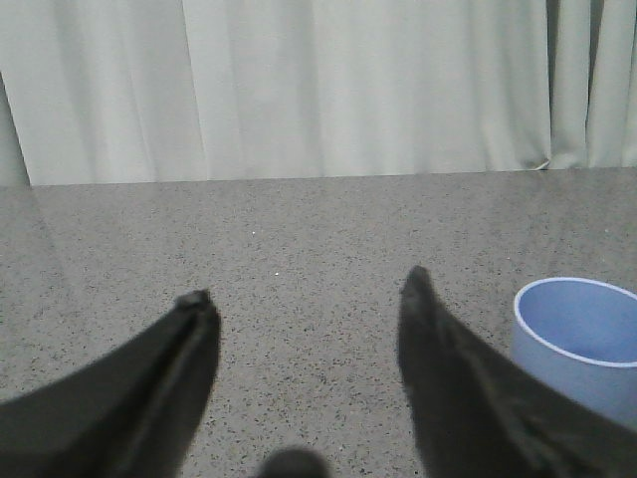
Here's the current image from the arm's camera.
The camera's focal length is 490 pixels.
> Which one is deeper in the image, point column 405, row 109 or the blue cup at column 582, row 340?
point column 405, row 109
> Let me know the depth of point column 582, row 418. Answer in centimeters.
about 7.0 cm
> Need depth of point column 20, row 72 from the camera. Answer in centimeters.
about 72.2 cm
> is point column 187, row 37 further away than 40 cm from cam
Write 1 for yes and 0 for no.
1
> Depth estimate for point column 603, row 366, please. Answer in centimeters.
about 23.7 cm
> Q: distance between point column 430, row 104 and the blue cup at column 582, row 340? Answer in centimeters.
about 47.0 cm
